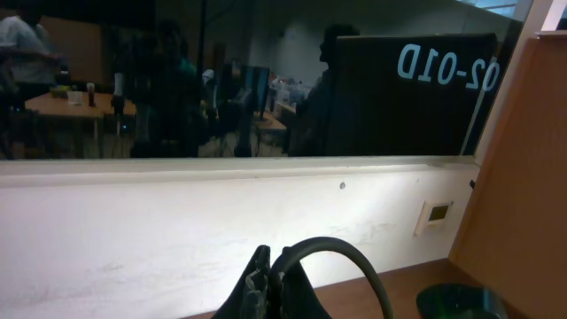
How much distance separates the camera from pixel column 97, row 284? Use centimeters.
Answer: Roughly 57.8 centimeters from the viewpoint.
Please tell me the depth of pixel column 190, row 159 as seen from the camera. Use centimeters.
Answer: Pixel column 190, row 159 sits about 62.7 centimeters away.
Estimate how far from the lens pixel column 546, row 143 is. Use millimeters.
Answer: Approximately 825 millimeters.
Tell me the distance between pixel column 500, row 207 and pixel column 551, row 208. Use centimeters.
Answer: It's about 13.7 centimeters.
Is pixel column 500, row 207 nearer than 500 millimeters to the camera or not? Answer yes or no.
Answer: no
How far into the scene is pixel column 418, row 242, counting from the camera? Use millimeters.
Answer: 976 millimeters from the camera.
